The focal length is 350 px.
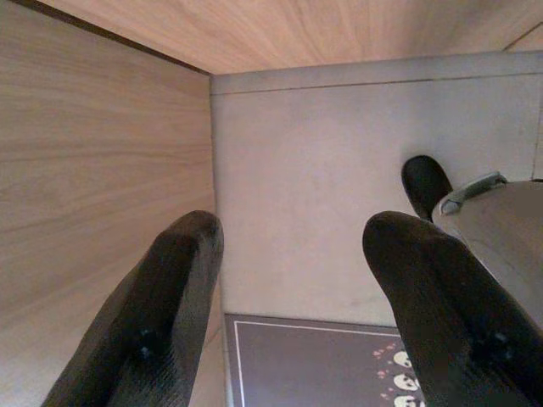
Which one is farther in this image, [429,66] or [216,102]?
[216,102]

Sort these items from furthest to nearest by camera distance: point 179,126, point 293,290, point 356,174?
point 293,290
point 356,174
point 179,126

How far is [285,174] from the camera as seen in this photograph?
27.46 inches

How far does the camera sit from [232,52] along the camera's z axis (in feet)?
1.67

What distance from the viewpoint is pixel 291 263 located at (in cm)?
73.2

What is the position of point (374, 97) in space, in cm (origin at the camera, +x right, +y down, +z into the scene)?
(18.8, -19.4, 62.2)

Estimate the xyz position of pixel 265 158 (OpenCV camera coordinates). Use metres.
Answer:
(-0.015, -0.093, 0.702)

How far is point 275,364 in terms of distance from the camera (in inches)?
31.38

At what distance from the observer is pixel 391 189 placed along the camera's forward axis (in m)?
0.65

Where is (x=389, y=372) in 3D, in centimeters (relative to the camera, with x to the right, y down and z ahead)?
(25.1, 36.0, 72.1)

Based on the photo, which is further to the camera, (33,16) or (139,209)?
(139,209)

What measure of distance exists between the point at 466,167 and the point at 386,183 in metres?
0.14

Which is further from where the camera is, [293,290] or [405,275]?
[293,290]

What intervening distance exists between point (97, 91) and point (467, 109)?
0.58 metres

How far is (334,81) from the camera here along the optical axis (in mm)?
636

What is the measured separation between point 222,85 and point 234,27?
30.0 centimetres

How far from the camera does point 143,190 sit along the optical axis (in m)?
0.49

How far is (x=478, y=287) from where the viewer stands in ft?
0.20

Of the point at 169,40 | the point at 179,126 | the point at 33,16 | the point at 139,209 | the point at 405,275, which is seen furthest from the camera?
the point at 179,126

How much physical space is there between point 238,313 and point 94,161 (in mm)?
514

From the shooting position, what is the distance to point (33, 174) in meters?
0.33

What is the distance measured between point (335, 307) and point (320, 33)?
53.0 cm

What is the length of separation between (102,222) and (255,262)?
1.290 feet
